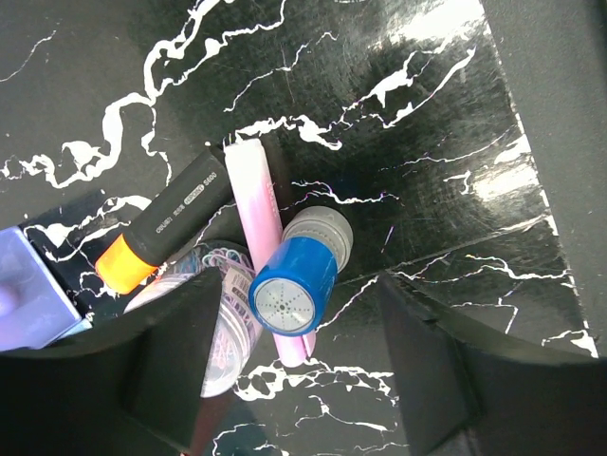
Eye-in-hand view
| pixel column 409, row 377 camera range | 10.9 centimetres. |
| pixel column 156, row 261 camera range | 20.0 centimetres. |
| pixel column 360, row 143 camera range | 16.3 centimetres. |
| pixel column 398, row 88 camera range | 15.1 centimetres. |
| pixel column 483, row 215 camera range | 16.2 centimetres. |
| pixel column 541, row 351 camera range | 7.4 centimetres. |
